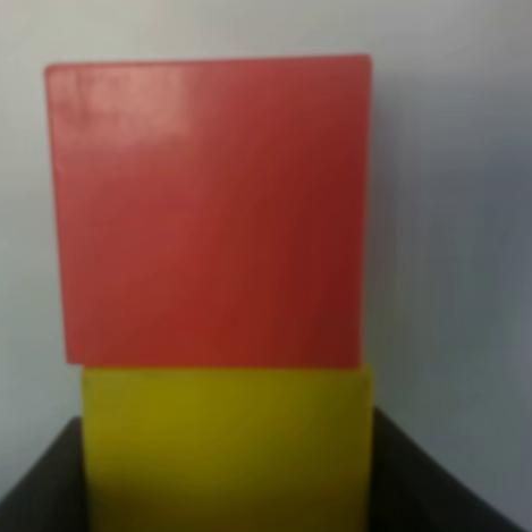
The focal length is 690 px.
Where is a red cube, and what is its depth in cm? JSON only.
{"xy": [211, 210], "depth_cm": 8.7}
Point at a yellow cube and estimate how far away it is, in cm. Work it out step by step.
Position in the image: (229, 441)
Edge pixels: (84, 454), (370, 454)
Size in the image = 370 - 84 = 286 px
Real size ≈ 4.0 cm
Depth = focal length · real size / size in the image = 690 · 4.0 / 286 = 9.7 cm
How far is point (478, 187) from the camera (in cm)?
12.9
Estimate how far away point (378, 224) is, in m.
0.131
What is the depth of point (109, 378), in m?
0.094
